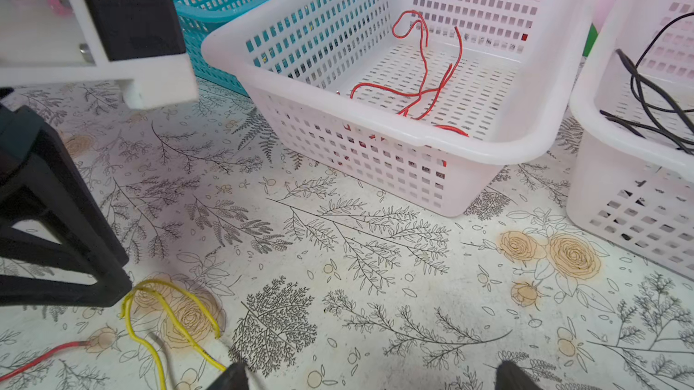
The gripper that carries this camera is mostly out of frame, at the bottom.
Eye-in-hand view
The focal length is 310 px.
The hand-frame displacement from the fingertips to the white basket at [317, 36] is 5 centimetres left, 9 centimetres up and 32 centimetres forward.
